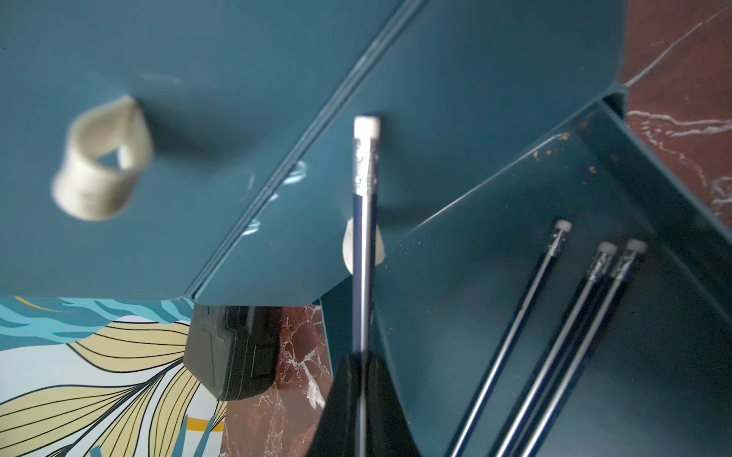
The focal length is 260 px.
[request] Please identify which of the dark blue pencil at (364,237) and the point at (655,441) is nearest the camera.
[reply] The dark blue pencil at (364,237)
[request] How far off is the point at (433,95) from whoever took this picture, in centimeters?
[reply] 7.0 cm
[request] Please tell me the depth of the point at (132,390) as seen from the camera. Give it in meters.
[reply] 0.388 m
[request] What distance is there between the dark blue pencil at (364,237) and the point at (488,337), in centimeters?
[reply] 13.1 cm
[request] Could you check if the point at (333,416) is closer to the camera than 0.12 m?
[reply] Yes
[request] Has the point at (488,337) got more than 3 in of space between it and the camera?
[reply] Yes
